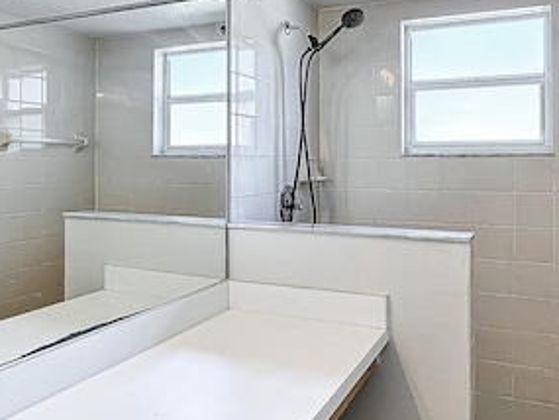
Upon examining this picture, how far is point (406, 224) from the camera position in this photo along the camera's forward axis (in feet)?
9.25

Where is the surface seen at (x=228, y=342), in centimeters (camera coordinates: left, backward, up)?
(16, -164, -38)

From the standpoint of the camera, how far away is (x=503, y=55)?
8.77 ft

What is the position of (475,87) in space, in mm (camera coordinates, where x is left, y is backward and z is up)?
(-940, -2713, 609)

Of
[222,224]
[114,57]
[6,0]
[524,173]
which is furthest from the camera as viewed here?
[524,173]

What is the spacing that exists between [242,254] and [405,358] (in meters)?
0.63

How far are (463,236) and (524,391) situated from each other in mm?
1388

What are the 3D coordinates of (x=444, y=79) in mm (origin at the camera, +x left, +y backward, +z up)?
(-806, -2757, 661)

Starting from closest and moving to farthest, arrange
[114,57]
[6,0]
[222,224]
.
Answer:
[6,0] → [114,57] → [222,224]

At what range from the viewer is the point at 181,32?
1867 mm

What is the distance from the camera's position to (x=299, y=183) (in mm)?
2773

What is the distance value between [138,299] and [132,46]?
0.78 m

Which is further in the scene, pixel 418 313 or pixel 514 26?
pixel 514 26

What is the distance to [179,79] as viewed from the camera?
1873mm

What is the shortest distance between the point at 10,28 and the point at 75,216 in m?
0.52

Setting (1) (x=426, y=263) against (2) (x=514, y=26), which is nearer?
(1) (x=426, y=263)

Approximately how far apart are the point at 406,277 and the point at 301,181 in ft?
3.76

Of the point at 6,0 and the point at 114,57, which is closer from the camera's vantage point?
the point at 6,0

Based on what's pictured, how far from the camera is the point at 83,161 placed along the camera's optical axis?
4.85 ft

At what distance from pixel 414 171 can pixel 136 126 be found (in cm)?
157

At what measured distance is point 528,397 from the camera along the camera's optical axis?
2.72m

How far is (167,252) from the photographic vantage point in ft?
5.95

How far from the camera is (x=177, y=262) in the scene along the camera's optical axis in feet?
6.02
